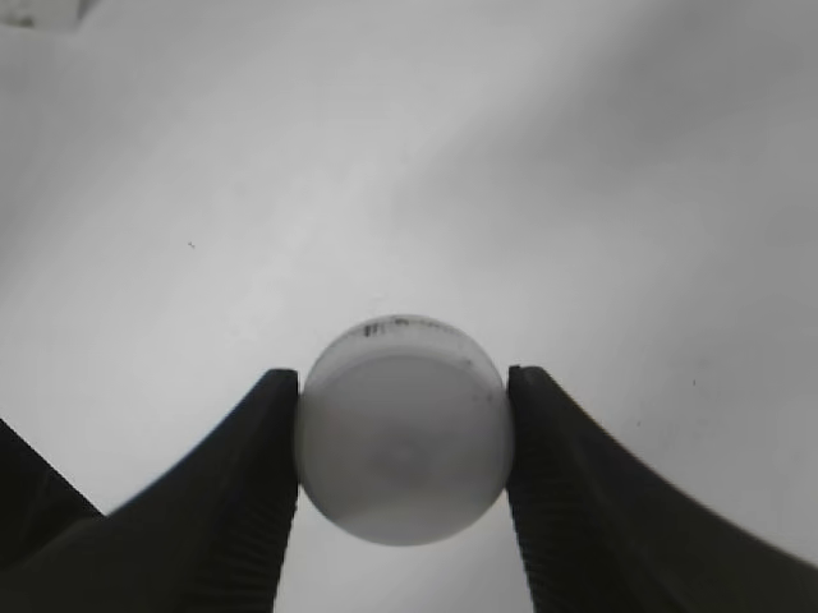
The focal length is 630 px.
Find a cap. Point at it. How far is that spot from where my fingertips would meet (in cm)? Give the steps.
Where the fingertips would meet: pixel (405, 414), depth ~ 12.1 cm
Cap: pixel (403, 431), depth ~ 11.8 cm
Forward = object depth - fingertip depth = 11.8 - 12.1 = -0.3 cm
Right of the fingertips ~ 0.0 cm
Down from the fingertips ~ 0.2 cm
Straight-line distance = sqrt(forward**2 + right**2 + down**2) = sqrt((-0.3)**2 + 0.0**2 + 0.2**2) = 0.4 cm
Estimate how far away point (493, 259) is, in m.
0.249
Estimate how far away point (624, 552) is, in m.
0.065
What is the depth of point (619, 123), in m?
0.232
